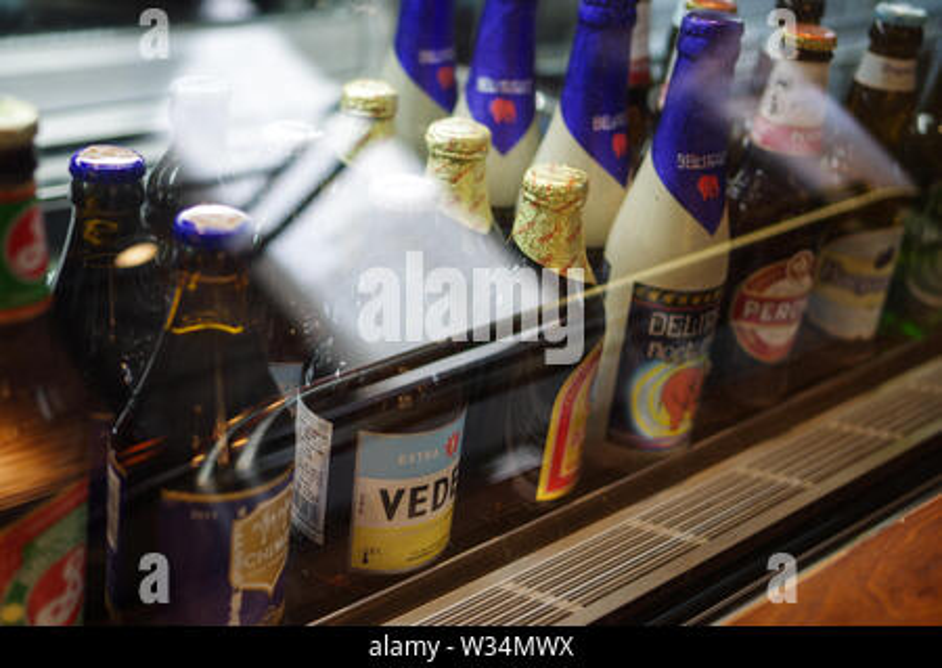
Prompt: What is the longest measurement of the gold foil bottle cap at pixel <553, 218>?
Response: 0.05 m, roughly.

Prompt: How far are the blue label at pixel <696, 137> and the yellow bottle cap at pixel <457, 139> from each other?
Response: I get 0.15 m.

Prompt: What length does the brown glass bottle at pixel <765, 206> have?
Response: Estimated 0.22 m.

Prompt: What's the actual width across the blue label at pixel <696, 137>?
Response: Around 0.04 m across.

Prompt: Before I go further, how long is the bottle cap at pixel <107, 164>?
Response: 0.03 m.

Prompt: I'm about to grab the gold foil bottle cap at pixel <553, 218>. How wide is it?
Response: My estimate is 0.03 m.

